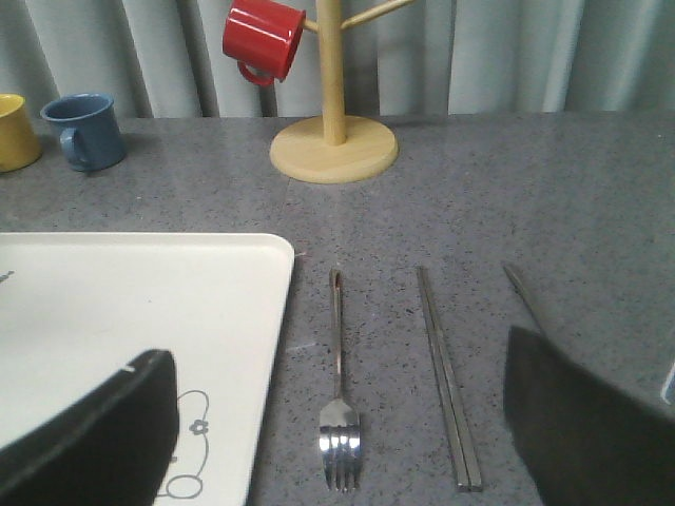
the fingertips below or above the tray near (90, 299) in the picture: below
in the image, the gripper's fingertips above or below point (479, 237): below
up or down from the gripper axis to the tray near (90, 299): down
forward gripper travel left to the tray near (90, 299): 28.0 cm
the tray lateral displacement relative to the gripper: 20.3 cm to the left
